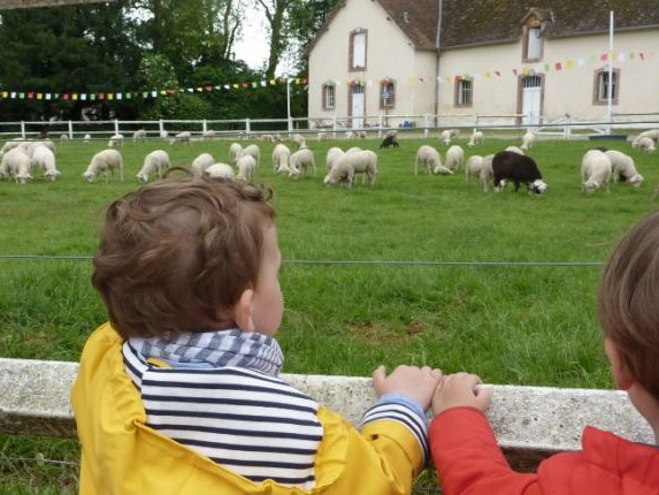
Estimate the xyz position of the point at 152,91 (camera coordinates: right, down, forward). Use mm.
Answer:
(-9700, -8537, 42004)

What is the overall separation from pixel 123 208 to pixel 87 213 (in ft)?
36.7

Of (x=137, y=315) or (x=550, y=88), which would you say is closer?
(x=137, y=315)

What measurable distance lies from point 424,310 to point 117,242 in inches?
144

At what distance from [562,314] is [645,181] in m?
12.8

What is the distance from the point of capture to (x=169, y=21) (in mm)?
50199

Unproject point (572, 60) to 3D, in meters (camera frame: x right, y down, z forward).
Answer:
(11.00, -8.47, 34.55)

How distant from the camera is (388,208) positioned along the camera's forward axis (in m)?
12.2

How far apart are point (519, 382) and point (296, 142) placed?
23.7 meters

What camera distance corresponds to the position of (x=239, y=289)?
1588mm

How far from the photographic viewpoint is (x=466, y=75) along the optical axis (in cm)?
3868

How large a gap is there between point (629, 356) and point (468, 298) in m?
4.04

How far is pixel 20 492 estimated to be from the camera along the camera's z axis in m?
2.75

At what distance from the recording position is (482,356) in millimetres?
4035

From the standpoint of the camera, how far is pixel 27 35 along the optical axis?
4075 cm

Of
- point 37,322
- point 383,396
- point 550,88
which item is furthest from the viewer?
point 550,88

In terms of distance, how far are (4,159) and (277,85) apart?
1213 inches

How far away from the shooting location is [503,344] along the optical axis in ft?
13.6

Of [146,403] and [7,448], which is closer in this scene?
[146,403]

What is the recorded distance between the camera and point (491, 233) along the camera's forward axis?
936 cm

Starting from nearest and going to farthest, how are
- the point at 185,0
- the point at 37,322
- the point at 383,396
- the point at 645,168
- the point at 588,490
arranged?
the point at 588,490 < the point at 383,396 < the point at 37,322 < the point at 645,168 < the point at 185,0

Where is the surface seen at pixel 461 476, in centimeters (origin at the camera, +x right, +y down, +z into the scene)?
(27, 47, 157)
